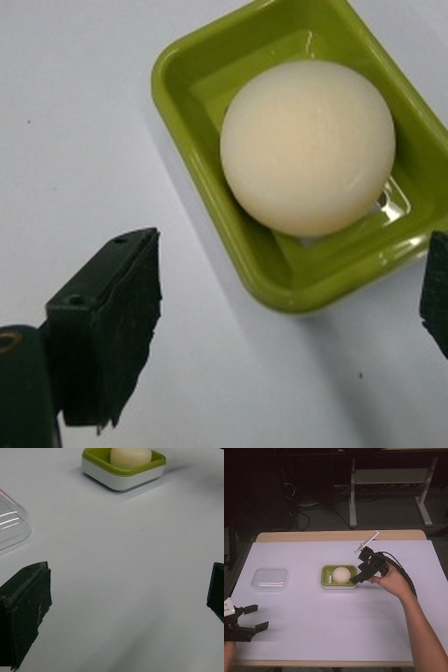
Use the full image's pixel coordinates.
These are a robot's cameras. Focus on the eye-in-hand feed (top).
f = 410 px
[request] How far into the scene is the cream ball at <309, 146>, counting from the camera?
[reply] approx. 14.6 centimeters
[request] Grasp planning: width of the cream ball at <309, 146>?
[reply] approx. 6.5 centimeters
